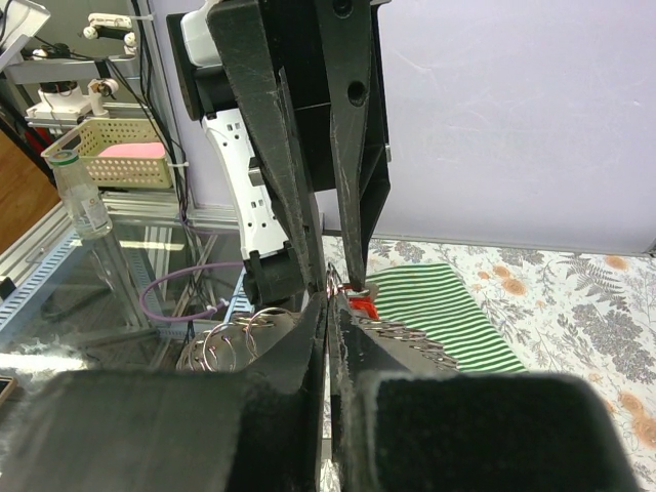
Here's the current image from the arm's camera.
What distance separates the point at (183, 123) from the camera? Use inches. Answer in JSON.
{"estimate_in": 29.8}
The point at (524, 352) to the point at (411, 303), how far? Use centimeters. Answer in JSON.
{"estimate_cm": 18.3}
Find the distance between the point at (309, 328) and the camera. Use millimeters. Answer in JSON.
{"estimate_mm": 106}
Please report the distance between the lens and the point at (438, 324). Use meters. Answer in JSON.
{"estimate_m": 0.630}
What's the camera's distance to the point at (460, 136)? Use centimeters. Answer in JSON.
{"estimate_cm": 73.8}
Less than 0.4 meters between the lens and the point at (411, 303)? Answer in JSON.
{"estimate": false}
